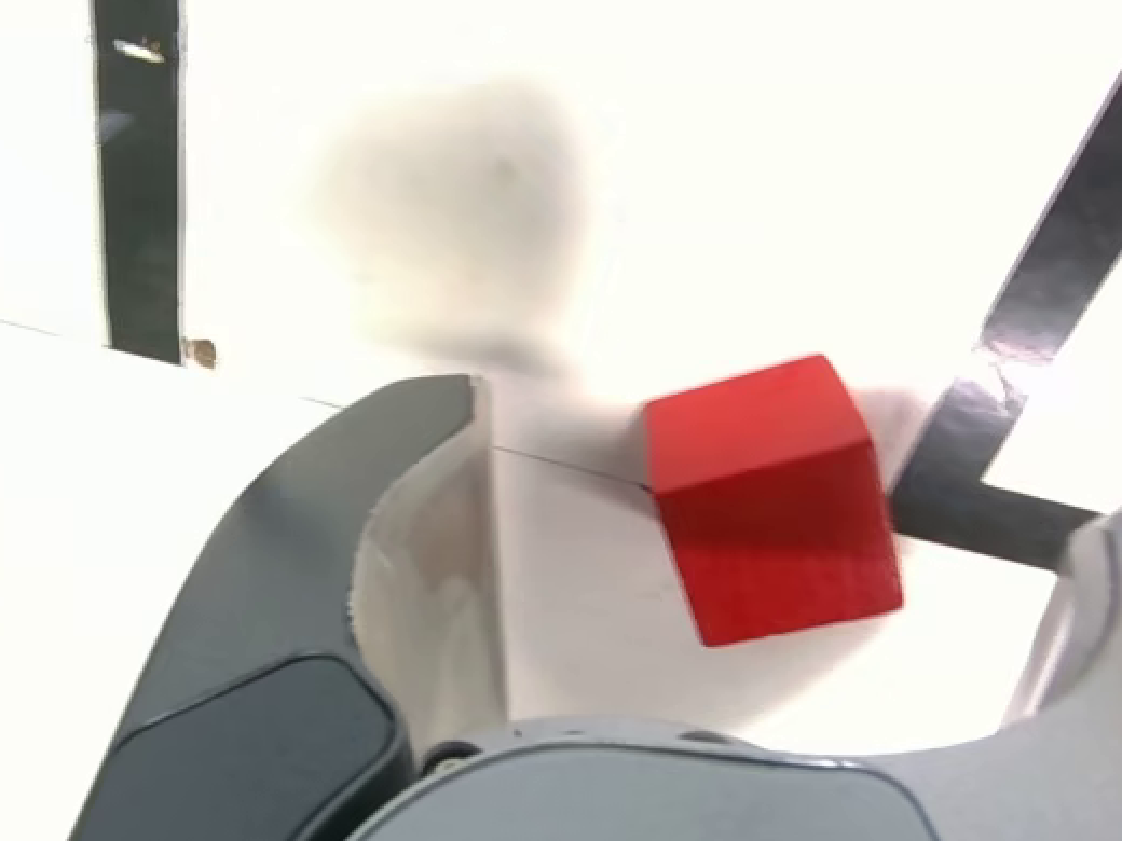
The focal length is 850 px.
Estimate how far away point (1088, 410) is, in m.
0.178
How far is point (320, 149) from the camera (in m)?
0.173
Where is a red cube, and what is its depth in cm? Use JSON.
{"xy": [773, 497], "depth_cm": 15.4}
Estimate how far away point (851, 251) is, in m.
0.168
